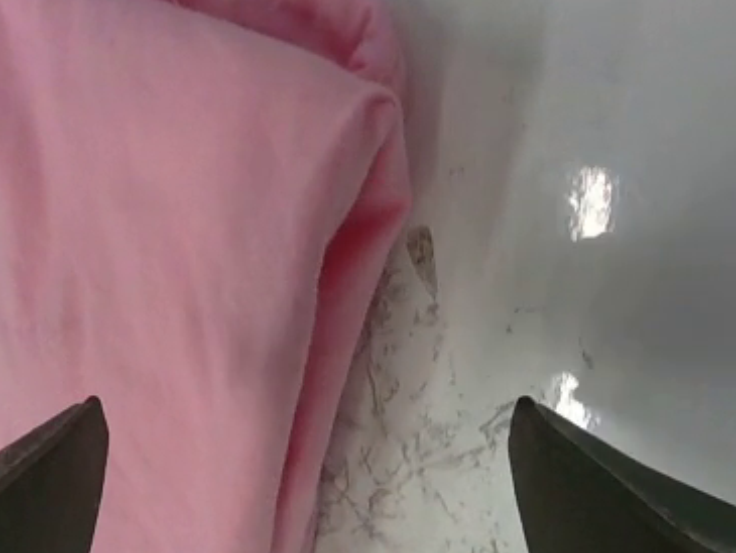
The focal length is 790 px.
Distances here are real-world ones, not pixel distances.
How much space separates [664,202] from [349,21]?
7.3 cm

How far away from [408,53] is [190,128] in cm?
4.8

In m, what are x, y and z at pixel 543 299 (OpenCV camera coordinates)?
(0.035, 0.005, 0.161)

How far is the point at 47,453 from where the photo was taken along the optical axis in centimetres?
11.4

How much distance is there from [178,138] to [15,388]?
4.44 inches

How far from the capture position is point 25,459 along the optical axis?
0.110 m

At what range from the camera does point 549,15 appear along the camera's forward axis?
0.494ft

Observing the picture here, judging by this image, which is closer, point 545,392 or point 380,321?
point 545,392

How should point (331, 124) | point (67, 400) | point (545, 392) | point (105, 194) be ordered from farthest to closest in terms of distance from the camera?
1. point (67, 400)
2. point (105, 194)
3. point (545, 392)
4. point (331, 124)

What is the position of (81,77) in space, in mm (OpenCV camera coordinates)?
(-69, -48, 187)

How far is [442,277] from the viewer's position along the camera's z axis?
0.175m

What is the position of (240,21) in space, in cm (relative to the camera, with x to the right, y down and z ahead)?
(-2.9, -5.8, 18.2)

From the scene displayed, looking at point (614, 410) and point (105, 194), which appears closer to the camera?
point (614, 410)

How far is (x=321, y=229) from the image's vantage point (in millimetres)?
141

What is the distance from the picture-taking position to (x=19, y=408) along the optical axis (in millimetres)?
230

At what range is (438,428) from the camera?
183 millimetres

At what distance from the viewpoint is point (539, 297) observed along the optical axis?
0.530 ft

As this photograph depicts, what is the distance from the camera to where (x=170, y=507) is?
18.8 cm

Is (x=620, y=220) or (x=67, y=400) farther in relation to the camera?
(x=67, y=400)

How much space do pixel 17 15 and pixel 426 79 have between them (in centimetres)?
11.4

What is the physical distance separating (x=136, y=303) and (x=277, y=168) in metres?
0.060

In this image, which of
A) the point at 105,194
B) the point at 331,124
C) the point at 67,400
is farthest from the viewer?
the point at 67,400

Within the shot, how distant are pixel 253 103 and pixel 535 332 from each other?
0.238ft
